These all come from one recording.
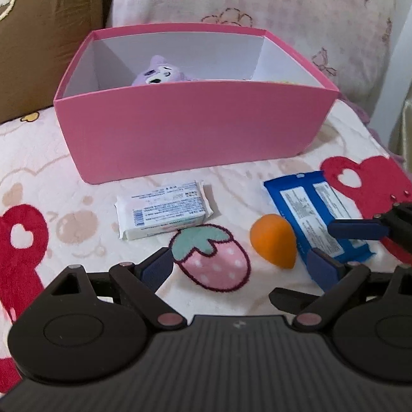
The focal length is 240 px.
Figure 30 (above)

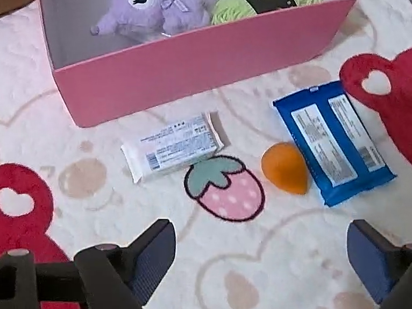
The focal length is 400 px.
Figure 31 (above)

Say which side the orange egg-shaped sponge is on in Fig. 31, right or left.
right
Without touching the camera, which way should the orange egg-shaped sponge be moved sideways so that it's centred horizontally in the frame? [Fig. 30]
left
